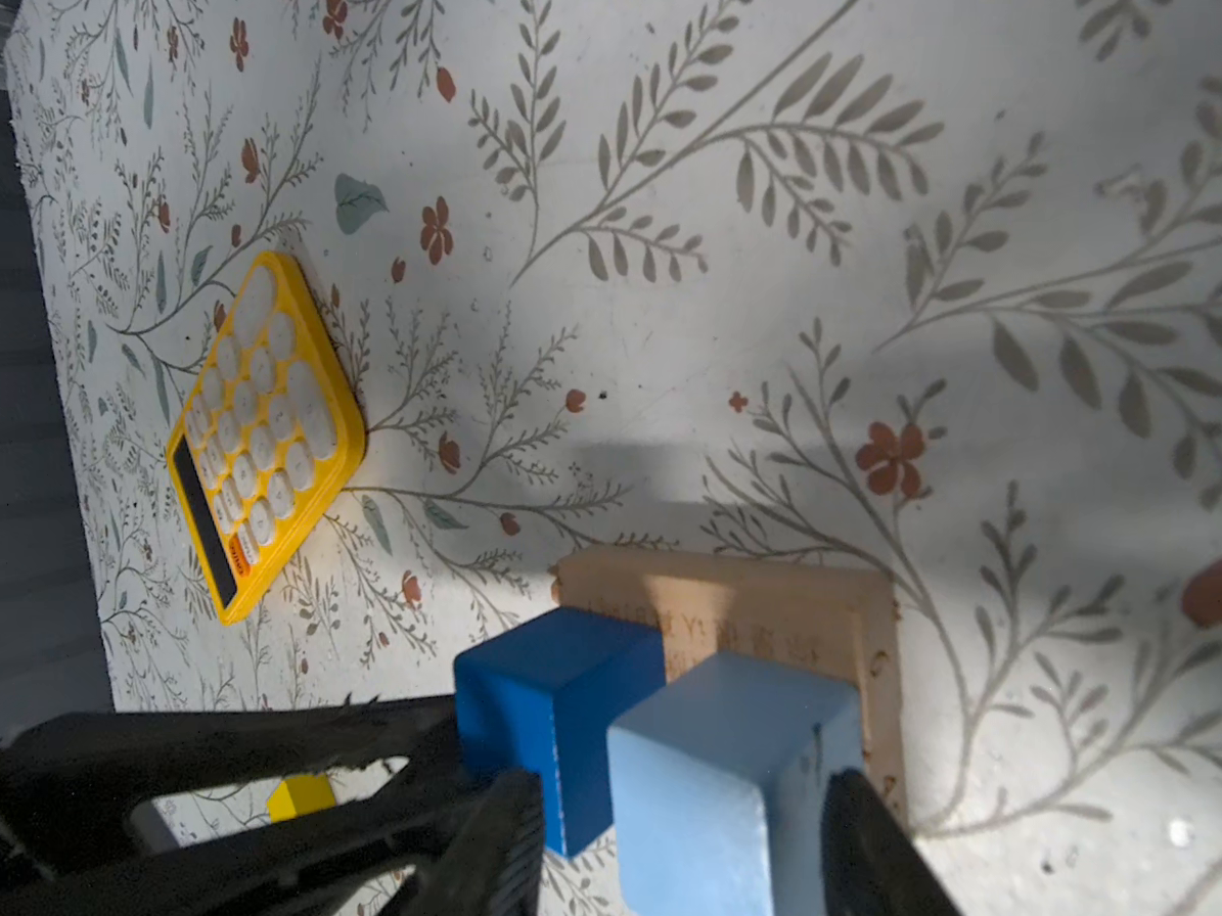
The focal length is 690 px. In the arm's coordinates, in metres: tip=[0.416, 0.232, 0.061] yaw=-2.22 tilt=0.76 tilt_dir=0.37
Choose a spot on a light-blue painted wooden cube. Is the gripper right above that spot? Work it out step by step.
Light-blue painted wooden cube: pixel (725, 773)
Where the gripper would land: (697, 788)
Error right in the picture ~ 0.005 m
Error up in the picture ~ 0.004 m
Picture right, in the arm's axes = (cos(yaw), sin(yaw)) = (cos(-2.22), sin(-2.22)) = (-0.605, -0.797)
Picture up, in the arm's axes = (-sin(yaw), cos(yaw)) = (0.797, -0.605)
Move = error right * picture right + error up * picture up = 0.005 * (-0.605, -0.797) + 0.004 * (0.797, -0.605) = (0.000, -0.006) m
Goal = tip + move = (0.416, 0.232) + (0.000, -0.006) = (0.416, 0.226) m
Distance to move = sqrt(0.000**2 + (-0.006)**2) = 0.006 m
Lined up (within 0.02 m)? 0.006 < 0.02, so yes
